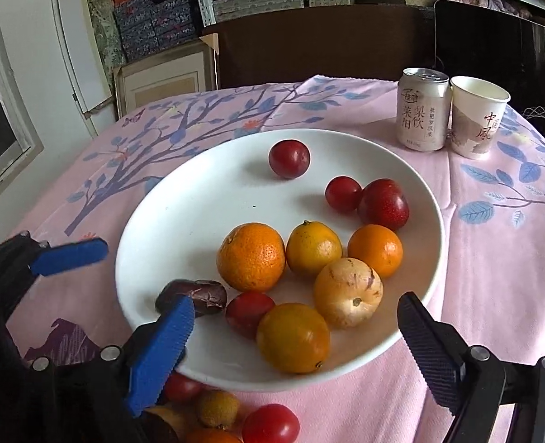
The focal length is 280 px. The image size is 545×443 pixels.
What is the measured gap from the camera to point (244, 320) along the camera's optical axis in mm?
155

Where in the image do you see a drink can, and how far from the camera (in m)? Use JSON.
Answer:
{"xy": [423, 109], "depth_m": 0.250}

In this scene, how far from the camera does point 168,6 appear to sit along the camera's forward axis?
3.280 ft

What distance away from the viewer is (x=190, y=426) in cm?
12.8

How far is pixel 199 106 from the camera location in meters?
0.504

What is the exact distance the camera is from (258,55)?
1008 millimetres

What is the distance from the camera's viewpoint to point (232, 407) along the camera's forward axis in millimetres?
128

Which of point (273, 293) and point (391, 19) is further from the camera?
point (391, 19)

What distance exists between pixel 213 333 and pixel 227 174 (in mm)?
174

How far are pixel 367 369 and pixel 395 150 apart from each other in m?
0.246

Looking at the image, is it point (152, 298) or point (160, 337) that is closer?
point (160, 337)

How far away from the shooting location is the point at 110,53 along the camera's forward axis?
3.808 feet

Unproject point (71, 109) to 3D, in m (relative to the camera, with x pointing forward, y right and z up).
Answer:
(1.065, -1.045, 0.560)

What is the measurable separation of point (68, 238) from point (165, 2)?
1.324m

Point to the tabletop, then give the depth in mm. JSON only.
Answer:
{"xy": [521, 255], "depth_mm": 158}

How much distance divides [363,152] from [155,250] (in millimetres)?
214

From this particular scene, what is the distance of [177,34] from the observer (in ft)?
3.612

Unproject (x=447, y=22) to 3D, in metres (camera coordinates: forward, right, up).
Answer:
(0.610, 0.560, 0.667)

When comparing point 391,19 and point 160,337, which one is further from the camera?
point 391,19
